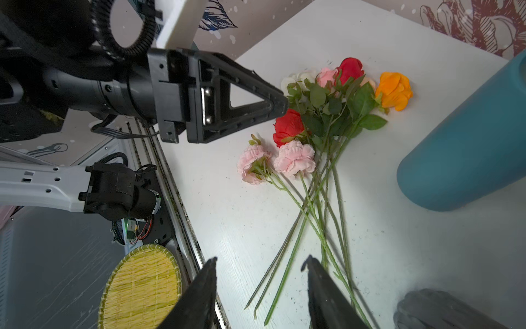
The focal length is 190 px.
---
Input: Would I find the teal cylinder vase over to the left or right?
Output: right
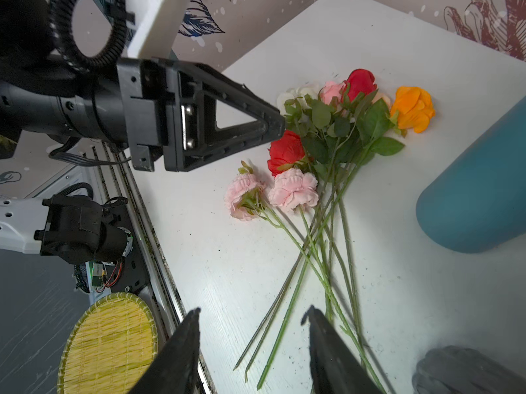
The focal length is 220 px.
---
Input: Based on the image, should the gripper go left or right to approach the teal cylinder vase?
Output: right
